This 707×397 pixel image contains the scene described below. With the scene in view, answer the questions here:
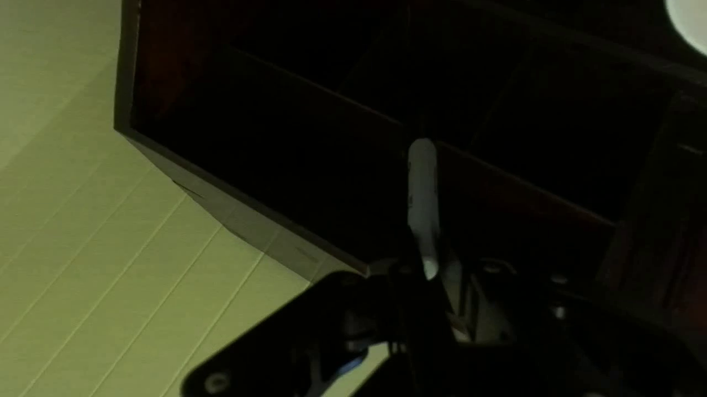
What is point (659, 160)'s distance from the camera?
29.4cm

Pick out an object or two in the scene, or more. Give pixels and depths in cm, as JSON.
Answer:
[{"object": "marker", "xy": [423, 182], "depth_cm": 16.9}]

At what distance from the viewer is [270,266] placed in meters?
0.58

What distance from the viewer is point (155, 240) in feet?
2.00

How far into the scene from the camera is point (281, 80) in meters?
0.37

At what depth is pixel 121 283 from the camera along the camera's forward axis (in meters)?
0.59

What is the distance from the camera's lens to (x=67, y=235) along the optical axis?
2.057 ft

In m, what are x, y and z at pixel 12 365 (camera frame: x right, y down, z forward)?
(-0.465, 0.223, 0.551)

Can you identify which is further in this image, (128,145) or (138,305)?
(128,145)

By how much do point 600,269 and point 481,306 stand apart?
201mm

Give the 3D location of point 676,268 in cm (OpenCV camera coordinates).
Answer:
(20.8, 4.4, 26.2)

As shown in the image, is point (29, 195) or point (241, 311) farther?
point (29, 195)

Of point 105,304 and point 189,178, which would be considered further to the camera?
point 105,304

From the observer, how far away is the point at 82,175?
673 millimetres

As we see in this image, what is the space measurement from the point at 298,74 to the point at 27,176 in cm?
58.7

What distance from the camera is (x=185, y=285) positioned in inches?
22.69

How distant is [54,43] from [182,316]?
2.097 ft

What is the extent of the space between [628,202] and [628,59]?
0.384 feet
